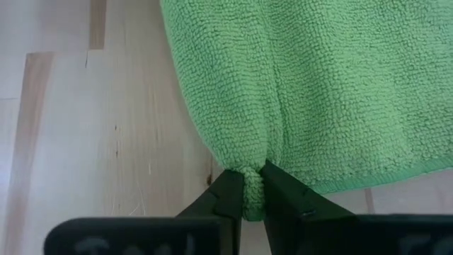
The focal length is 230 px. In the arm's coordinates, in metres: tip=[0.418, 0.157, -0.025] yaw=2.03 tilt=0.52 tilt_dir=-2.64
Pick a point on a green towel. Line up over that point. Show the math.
Green towel: at (315, 77)
Spot straight below the gripper: (249, 167)
Error right in the picture ≈ 0.031 m
Error up in the picture ≈ 0.043 m
Picture right, in the arm's axes = (cos(yaw), sin(yaw)) = (cos(2.03), sin(2.03)) = (-0.443, 0.896)
Picture up, in the arm's axes = (-sin(yaw), cos(yaw)) = (-0.896, -0.443)
Move = error right · picture right + error up · picture up = 0.031 · (-0.443, 0.896) + 0.043 · (-0.896, -0.443) = (-0.052, 0.009) m
Target = tip + move = (0.418, 0.157) + (-0.052, 0.009) = (0.366, 0.166) m
Length of the move = √((-0.052)² + 0.009²) = 0.053 m
Lined up before the move (within 0.02 m)? 0.053 ≥ 0.02, so no
